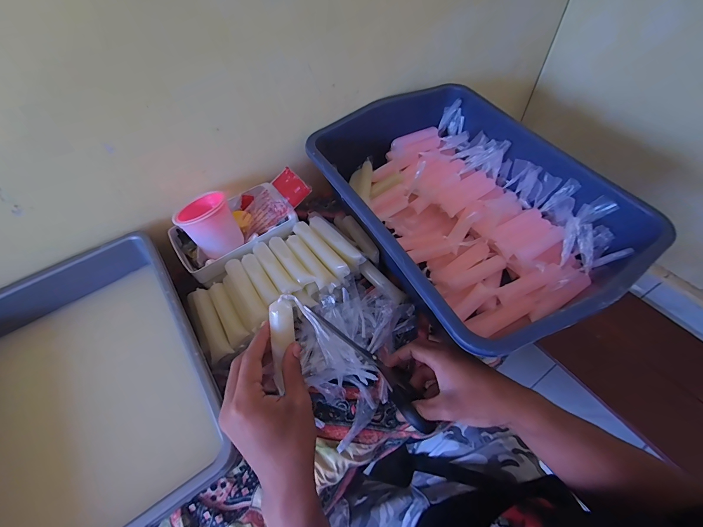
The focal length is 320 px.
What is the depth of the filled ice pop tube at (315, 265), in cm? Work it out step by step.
Endpoints: (286, 238), (329, 285)
Physical size ≈ 10.2 cm
Size in pixels = √((329 - 286)² + (285 - 238)²) = 64 px
Depth = focal length × physical size / size in pixels = 320 × 10.2 / 64 = 51.0 cm
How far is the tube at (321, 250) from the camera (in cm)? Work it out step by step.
Endpoints: (296, 224), (346, 275)
Physical size ≈ 11.8 cm
Size in pixels = √((346 - 296)² + (275 - 224)²) = 71 px
Depth = focal length × physical size / size in pixels = 320 × 11.8 / 71 = 53.2 cm
